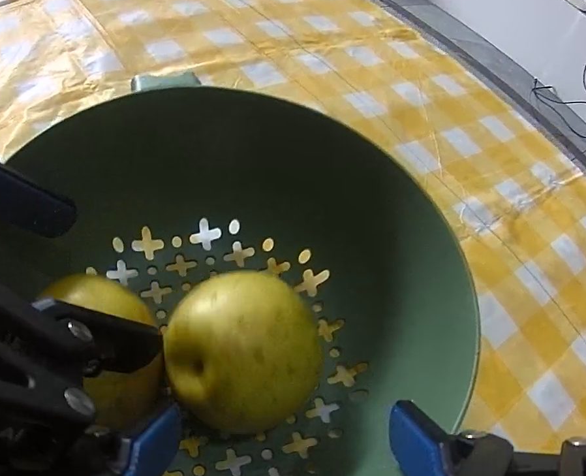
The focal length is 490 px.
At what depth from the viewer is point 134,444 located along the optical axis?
90 millimetres

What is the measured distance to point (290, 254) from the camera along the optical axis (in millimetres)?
260

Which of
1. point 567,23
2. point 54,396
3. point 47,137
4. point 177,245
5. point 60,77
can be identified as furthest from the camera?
point 567,23

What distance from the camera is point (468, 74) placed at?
45.7 centimetres

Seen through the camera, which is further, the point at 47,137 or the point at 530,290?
the point at 530,290

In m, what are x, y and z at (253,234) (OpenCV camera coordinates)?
(-0.021, -0.002, 0.263)

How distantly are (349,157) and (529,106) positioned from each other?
1.32 meters

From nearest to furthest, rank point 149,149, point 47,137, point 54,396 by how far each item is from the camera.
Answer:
point 54,396, point 47,137, point 149,149

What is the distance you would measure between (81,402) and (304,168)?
0.562 ft

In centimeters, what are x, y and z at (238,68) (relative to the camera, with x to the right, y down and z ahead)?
(-4.3, -13.7, 37.6)

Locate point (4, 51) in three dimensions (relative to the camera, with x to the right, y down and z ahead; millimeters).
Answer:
(-245, -167, 346)

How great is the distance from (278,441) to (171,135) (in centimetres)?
15.0

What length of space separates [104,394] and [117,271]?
97mm

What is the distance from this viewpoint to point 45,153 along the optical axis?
18.6 centimetres

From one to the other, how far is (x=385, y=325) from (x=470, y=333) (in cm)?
5.9

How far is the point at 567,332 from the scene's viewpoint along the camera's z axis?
281 mm

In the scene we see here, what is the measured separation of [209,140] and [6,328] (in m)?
0.16

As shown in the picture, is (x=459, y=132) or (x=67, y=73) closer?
(x=67, y=73)

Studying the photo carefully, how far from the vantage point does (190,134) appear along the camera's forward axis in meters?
0.23

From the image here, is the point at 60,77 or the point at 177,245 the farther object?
the point at 60,77

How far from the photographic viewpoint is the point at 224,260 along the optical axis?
10.16 inches

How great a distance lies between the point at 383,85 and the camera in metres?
0.40

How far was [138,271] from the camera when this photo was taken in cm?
24.4
